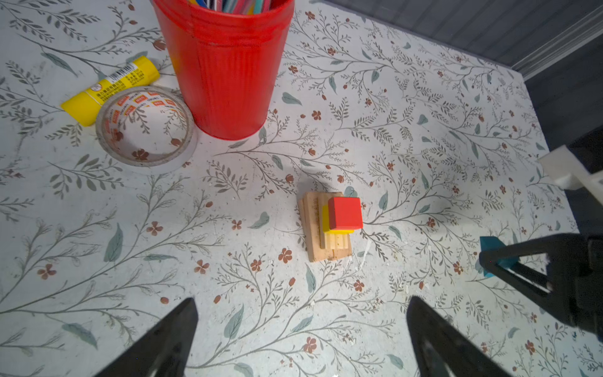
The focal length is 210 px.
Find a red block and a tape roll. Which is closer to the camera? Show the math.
Red block: at (344, 207), depth ≈ 21.4 cm
Tape roll: at (147, 131), depth ≈ 25.0 cm
Comparison: 21.4 < 25.0
Answer: red block
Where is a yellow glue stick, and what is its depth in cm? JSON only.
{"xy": [139, 73], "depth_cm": 24.3}
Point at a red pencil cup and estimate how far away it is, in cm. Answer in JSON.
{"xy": [225, 49], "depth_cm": 16.0}
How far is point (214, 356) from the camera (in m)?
0.213
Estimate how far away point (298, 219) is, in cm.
27.8
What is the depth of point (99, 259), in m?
0.206
